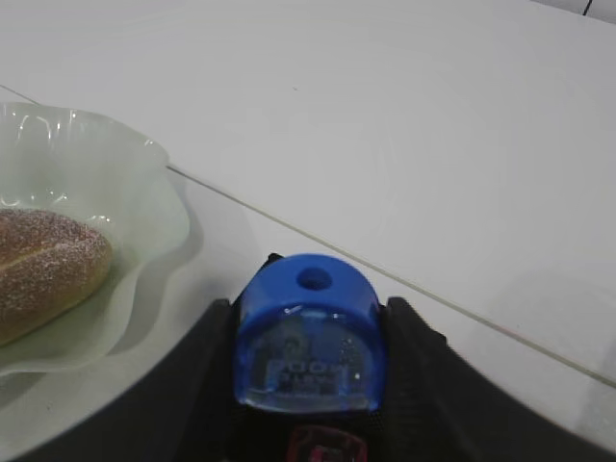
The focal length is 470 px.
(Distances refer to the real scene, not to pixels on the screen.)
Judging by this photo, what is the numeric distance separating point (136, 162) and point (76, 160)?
4.9 centimetres

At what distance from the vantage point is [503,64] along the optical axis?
1.774ft

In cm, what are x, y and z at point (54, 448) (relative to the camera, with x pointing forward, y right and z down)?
(6.3, -3.4, 3.1)

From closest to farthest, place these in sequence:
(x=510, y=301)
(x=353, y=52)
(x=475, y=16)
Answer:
(x=510, y=301), (x=353, y=52), (x=475, y=16)

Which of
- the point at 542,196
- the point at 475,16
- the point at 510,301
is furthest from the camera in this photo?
the point at 475,16

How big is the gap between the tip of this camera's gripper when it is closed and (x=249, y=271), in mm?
196

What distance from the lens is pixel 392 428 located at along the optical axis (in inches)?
4.09

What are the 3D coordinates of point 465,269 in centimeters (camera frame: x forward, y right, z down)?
(32.8, 10.8, 4.0)

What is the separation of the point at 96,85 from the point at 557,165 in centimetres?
42.7

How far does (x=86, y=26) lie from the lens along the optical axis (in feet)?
1.74

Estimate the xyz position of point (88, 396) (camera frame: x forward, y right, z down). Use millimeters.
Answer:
(249, -116, 96)

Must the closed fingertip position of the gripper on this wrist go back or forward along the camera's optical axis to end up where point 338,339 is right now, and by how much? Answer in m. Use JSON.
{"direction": "back", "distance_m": 0.018}

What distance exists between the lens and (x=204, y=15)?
571 mm

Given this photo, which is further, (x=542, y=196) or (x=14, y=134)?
(x=542, y=196)

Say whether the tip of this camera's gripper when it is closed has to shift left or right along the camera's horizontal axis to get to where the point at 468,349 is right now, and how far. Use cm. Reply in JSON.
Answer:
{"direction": "right", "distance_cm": 9.6}

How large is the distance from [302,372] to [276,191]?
267 millimetres

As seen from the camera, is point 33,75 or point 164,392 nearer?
point 164,392

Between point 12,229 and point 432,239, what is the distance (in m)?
0.26

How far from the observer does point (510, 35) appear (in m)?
0.59

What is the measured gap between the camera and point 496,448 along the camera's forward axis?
61 mm

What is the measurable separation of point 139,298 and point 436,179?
0.25 metres

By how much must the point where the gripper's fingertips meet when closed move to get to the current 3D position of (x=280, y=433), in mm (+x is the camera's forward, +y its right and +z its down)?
(108, -13, 81)

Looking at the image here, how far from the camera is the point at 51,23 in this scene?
528mm

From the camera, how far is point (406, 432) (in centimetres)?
9.2

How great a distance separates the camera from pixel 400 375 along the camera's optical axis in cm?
9.5

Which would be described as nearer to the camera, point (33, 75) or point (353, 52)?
point (33, 75)

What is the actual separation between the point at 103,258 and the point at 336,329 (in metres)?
0.21
